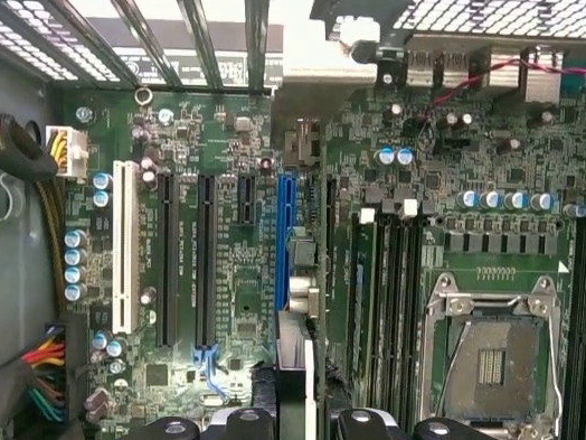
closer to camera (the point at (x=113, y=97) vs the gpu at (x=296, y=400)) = the gpu at (x=296, y=400)
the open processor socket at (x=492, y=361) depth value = 24.3 centimetres
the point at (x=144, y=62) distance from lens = 19.1 centimetres
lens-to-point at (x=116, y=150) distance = 22.5 centimetres
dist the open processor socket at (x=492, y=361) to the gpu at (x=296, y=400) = 16.3 centimetres
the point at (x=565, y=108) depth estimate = 24.5 centimetres
